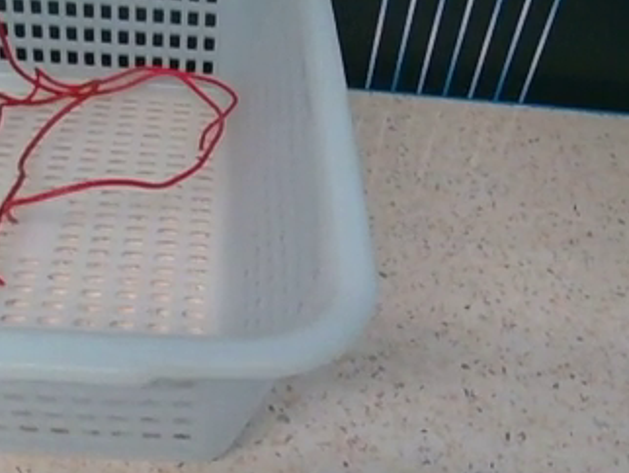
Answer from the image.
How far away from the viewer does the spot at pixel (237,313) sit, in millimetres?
About 332 mm from the camera.

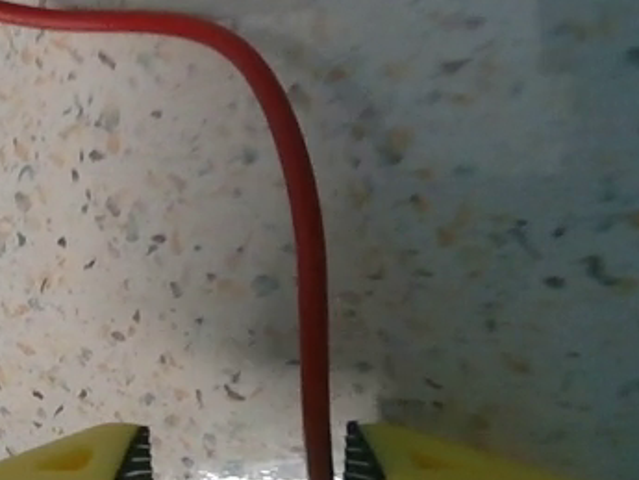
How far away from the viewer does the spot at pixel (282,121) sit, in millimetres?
About 91 mm from the camera.

